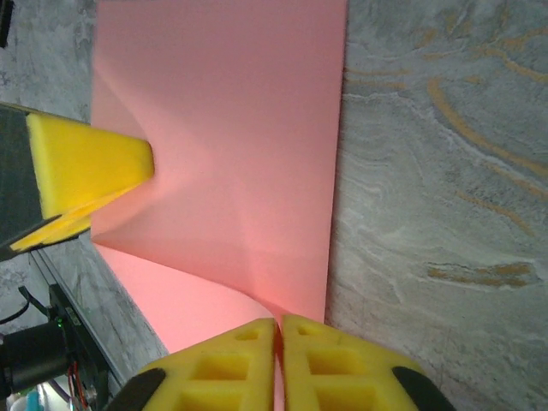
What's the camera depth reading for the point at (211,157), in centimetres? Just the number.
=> 12.4
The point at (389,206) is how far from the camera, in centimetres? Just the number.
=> 9.7
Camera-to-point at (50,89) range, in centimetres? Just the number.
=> 37.2
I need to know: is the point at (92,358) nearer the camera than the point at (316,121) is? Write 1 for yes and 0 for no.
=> 0
